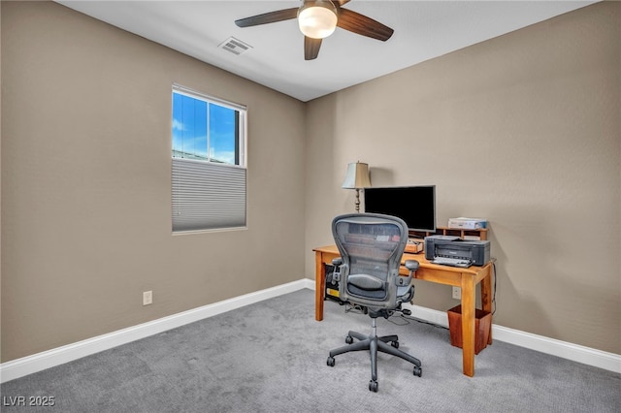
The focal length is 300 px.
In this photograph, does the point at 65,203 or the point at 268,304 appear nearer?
the point at 65,203

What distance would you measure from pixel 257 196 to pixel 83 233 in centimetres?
175

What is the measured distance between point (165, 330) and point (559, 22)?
13.8 feet

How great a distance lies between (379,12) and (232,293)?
3012 mm

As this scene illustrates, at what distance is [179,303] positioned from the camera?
290cm

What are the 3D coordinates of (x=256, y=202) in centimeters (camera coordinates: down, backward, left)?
(-5, -363, 65)

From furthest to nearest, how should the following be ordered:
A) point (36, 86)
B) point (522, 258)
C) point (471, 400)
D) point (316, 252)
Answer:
point (316, 252) → point (522, 258) → point (36, 86) → point (471, 400)

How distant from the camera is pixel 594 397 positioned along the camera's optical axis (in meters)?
1.82

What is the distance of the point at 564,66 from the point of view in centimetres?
233

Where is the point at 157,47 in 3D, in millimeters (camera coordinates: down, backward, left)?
(-1454, -2750, 1401)

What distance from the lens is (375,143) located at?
3.47 meters

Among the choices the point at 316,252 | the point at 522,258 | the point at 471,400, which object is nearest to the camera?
the point at 471,400

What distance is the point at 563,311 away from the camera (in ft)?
7.64

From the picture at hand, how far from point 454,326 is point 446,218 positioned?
100cm

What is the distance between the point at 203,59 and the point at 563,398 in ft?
12.8

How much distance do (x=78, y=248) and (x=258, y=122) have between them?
221cm

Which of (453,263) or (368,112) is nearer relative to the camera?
(453,263)

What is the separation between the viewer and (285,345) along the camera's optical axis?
8.14ft

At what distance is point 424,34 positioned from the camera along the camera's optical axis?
2.58 metres

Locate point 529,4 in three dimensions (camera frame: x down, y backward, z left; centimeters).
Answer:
(-149, -221, -161)

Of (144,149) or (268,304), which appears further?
(268,304)

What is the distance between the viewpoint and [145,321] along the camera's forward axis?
105 inches

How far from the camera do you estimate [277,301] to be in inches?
142
